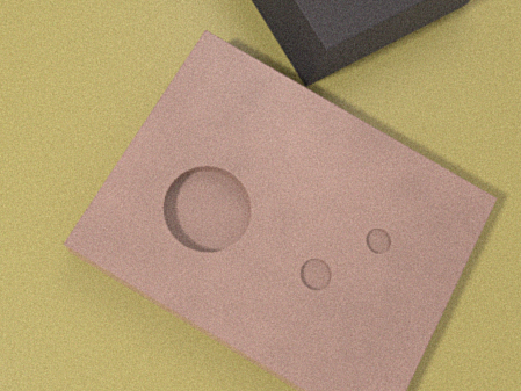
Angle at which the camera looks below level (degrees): 74
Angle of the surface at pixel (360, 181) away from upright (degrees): 90
